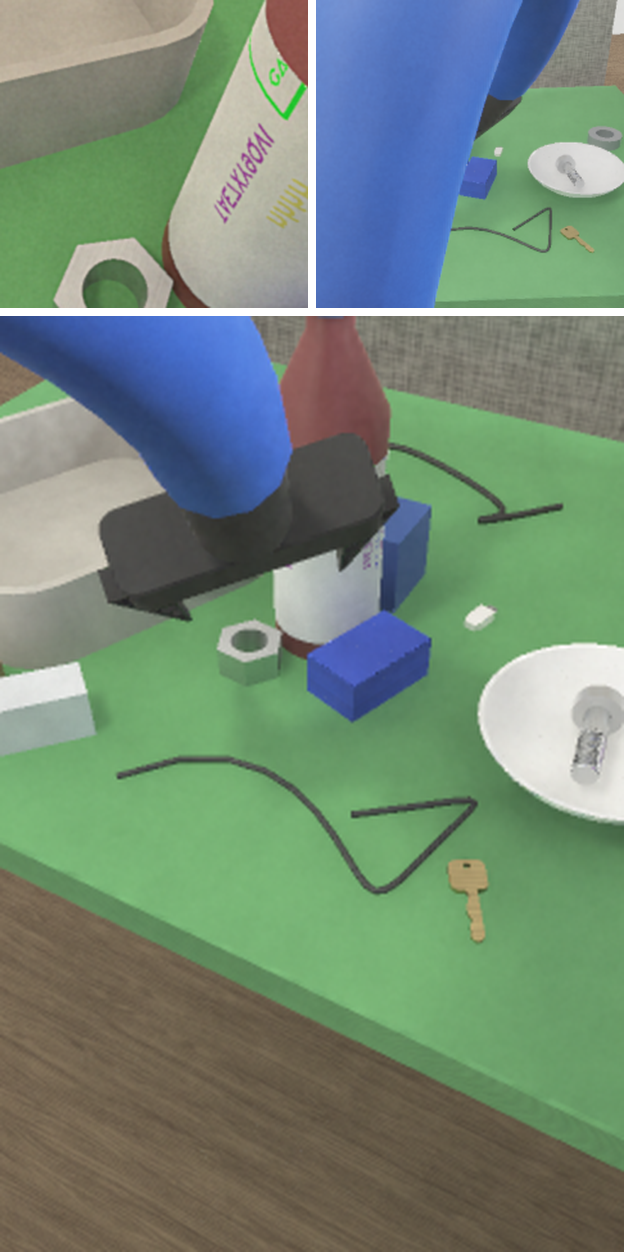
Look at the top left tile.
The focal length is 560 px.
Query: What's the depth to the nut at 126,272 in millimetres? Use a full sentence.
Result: Relative to the camera, the nut at 126,272 sits at a depth of 226 mm.
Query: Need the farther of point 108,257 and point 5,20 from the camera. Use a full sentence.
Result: In this photo, of point 108,257 and point 5,20, the more distant one is point 5,20.
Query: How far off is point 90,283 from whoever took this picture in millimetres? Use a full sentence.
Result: Point 90,283 sits 230 mm from the camera.
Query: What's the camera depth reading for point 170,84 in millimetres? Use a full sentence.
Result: Point 170,84 has a depth from the camera of 266 mm.
